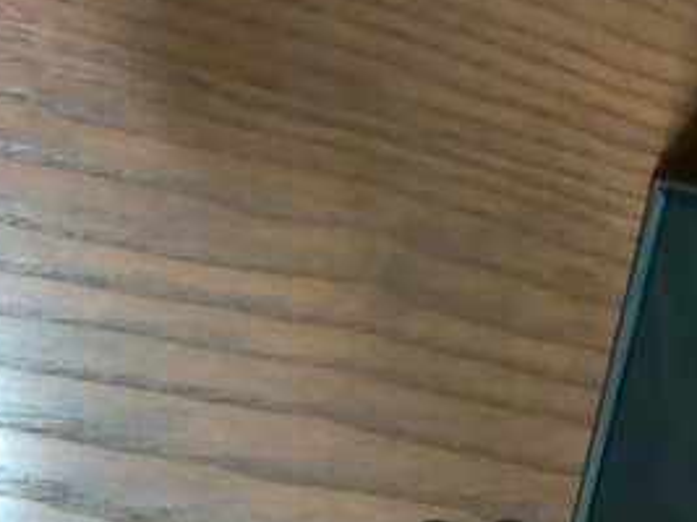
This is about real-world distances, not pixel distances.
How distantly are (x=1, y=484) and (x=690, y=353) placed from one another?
0.152m

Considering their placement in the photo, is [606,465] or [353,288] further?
[606,465]

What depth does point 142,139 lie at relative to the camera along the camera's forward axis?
0.172 m

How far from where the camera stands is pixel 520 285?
0.668 ft

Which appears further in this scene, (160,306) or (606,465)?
(606,465)

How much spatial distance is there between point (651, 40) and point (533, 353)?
0.082 m

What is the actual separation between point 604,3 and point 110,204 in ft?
0.385

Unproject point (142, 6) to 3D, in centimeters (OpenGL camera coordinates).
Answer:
(-3.8, 4.8, -16.6)

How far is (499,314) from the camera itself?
204mm

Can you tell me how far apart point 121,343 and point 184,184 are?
1.39 inches

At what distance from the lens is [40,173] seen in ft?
0.556

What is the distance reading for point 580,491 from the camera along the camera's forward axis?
8.78 inches

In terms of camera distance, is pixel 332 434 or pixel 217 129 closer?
pixel 217 129

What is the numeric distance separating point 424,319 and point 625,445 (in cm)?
6.4

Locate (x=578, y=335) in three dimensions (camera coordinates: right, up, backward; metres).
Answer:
(0.059, -0.019, -0.212)

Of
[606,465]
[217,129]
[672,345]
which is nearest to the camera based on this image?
[217,129]

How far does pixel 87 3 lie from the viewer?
0.164 m

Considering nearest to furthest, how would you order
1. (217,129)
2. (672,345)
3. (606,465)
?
(217,129)
(672,345)
(606,465)

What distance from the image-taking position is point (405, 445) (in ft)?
0.676

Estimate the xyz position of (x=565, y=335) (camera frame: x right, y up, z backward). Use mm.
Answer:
(56, -19, -211)

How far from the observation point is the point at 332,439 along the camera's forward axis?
200 mm

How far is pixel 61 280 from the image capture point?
17.5 cm

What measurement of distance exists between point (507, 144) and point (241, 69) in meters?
0.062
